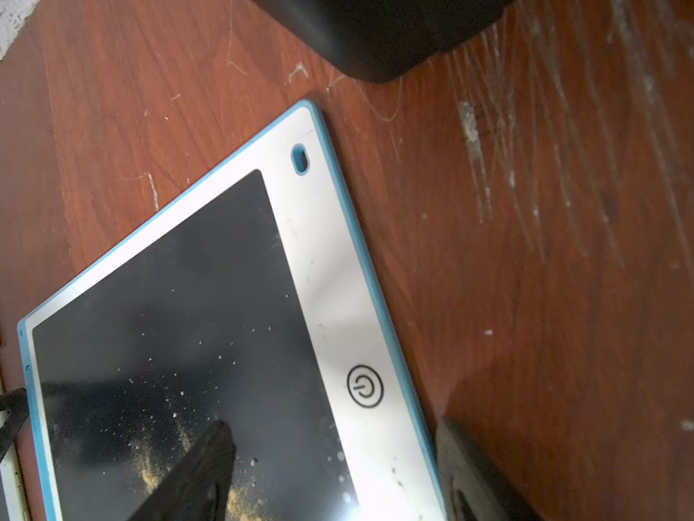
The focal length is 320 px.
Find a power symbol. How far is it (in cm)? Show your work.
Location: (365, 385)
Edge pixels: (349, 393), (381, 379)
Size in pixels = sqrt((381 - 349)**2 + (393 - 379)**2) = 35 px
Physical size ~ 1.2 cm
Depth = focal length * physical size / size in pixels = 320 * 1.2 / 35 = 11.0 cm
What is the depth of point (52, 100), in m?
0.211
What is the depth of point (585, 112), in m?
0.076
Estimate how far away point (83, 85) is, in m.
0.190
